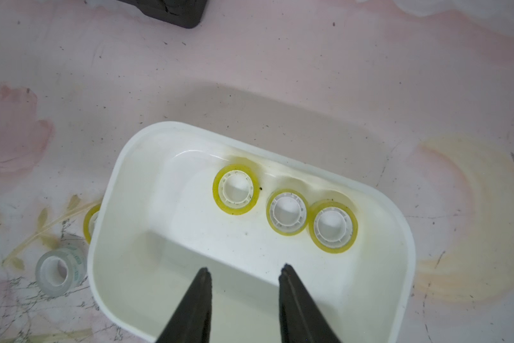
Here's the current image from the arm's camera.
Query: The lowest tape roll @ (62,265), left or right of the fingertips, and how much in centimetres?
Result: left by 21.4
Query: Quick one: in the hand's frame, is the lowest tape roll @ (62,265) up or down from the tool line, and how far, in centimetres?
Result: down by 13.1
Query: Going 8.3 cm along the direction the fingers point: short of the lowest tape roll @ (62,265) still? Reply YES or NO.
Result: YES
